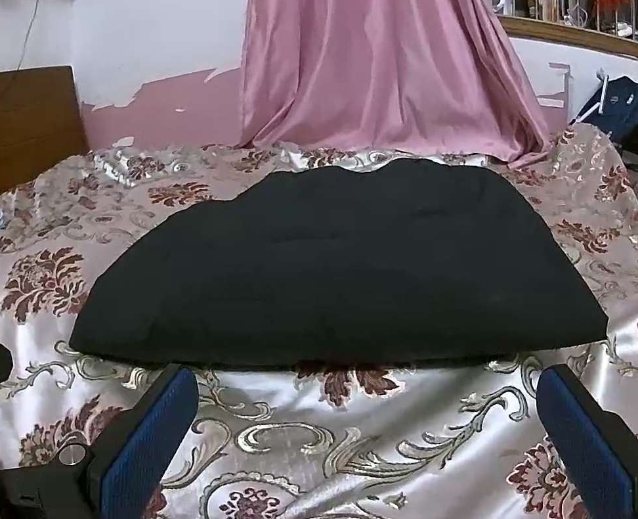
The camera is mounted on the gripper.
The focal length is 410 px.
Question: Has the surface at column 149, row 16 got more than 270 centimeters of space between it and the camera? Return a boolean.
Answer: false

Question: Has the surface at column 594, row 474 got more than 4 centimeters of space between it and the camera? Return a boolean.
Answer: true

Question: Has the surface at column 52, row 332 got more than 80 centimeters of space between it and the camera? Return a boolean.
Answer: false

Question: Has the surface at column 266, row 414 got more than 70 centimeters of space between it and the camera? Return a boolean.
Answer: false

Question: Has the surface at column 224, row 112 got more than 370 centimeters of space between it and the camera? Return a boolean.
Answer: false

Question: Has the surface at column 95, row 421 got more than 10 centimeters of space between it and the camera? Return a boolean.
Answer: true

